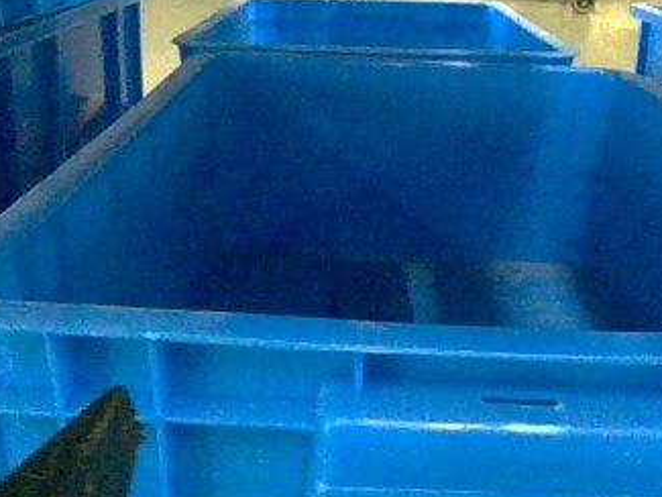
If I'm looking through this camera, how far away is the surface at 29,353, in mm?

215 millimeters

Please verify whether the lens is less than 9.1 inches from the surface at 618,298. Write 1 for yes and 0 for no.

0

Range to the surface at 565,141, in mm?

602 millimeters

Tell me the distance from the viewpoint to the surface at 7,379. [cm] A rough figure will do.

22 centimeters

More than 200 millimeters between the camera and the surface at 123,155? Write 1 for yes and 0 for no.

1

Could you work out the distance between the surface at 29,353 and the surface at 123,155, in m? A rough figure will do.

0.17 meters

